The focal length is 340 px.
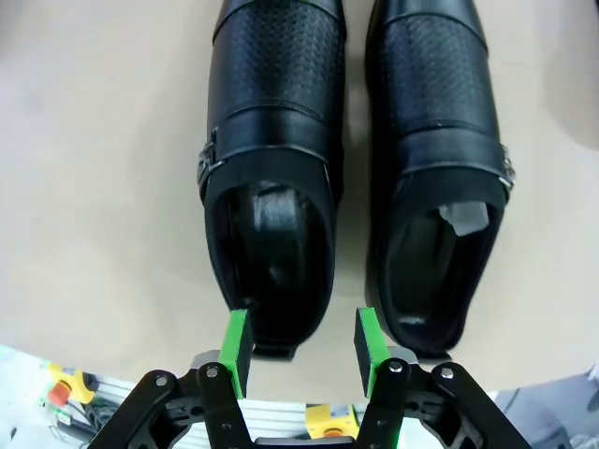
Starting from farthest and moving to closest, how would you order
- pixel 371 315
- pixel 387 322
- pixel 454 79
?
pixel 387 322
pixel 454 79
pixel 371 315

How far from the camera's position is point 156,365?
12.65 inches

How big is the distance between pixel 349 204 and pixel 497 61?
0.538 ft

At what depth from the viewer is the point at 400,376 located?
99 mm

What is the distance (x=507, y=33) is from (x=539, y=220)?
6.35 inches

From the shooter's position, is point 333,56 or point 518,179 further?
point 518,179

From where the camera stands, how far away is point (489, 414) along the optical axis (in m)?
0.078

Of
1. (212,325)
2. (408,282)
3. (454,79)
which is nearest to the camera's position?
(454,79)

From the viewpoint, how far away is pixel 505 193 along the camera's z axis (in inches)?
6.38

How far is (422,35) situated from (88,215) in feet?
0.959

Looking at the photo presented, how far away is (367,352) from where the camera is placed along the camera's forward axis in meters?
0.116

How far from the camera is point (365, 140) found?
0.765ft

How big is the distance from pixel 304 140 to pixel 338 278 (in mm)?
146

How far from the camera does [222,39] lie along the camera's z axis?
175 mm

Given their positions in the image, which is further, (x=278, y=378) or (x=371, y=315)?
(x=278, y=378)

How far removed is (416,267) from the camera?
0.227m

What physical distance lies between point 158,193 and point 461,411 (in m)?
0.247

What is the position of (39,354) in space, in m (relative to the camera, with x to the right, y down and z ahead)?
(-0.347, 0.163, 0.337)

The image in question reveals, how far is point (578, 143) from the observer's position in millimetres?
221

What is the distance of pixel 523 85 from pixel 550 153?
64 mm

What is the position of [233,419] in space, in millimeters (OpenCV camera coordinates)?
(-18, 51, 81)

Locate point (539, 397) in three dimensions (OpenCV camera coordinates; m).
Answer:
(1.506, 1.039, 1.569)

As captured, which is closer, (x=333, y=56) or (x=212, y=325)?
(x=333, y=56)
